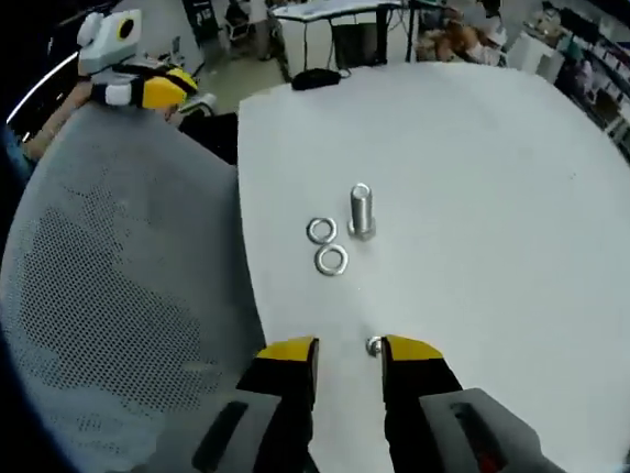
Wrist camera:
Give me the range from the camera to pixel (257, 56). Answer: About 326.4 cm from the camera.
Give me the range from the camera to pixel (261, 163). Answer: About 35.3 cm from the camera.
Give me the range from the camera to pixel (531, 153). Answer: About 27.4 cm from the camera.
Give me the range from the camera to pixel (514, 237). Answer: About 21.9 cm from the camera.
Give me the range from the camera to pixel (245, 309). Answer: About 26.6 cm from the camera.
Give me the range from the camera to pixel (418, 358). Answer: About 7.8 cm from the camera.
